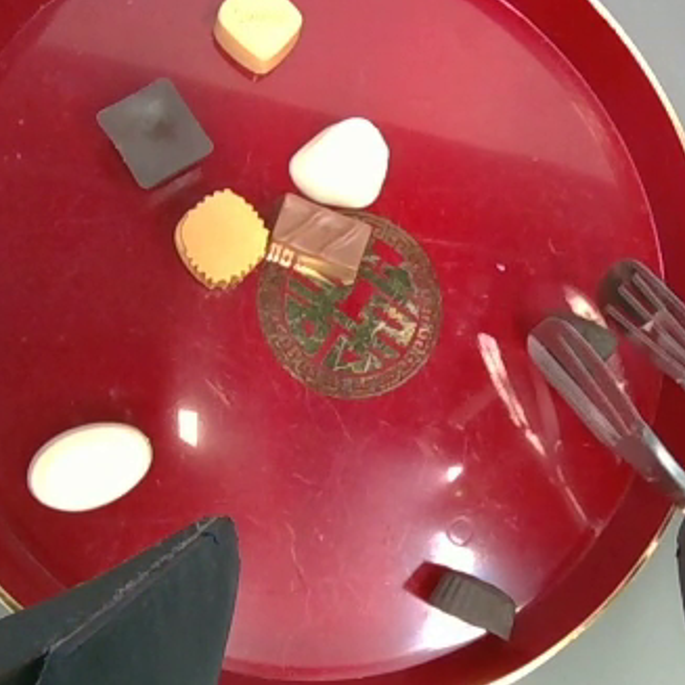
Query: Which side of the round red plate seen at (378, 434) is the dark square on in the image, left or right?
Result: Left
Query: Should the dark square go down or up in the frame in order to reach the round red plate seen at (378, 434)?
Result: Down
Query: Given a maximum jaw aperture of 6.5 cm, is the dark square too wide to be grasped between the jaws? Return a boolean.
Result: False
